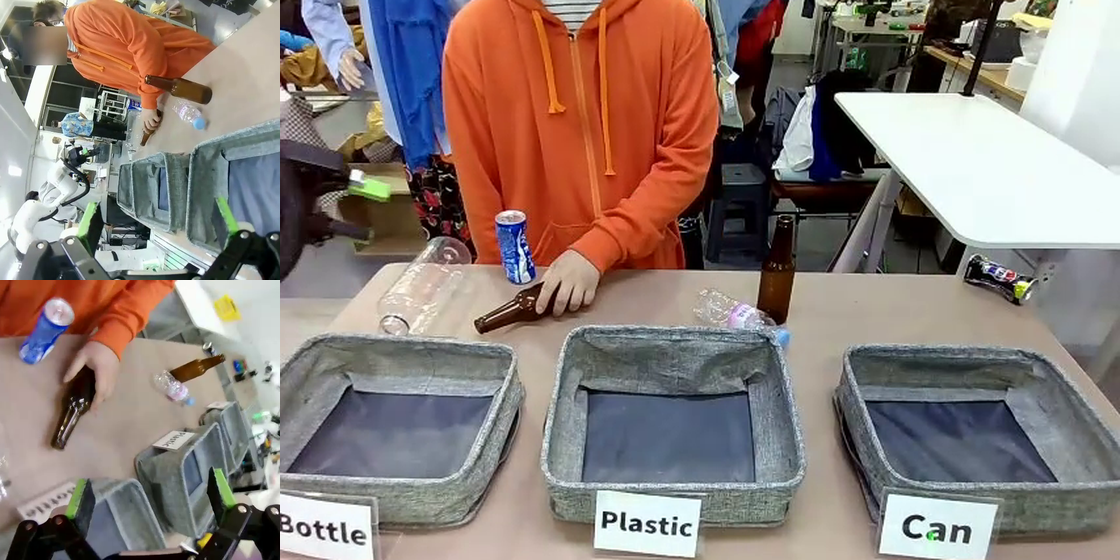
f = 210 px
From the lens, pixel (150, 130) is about 95.8 cm away.
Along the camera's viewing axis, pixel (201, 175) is 46.3 cm out.
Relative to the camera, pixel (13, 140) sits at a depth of 388.5 cm.
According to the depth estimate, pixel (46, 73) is 563.1 cm from the camera.
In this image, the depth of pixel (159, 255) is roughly 95.3 cm.
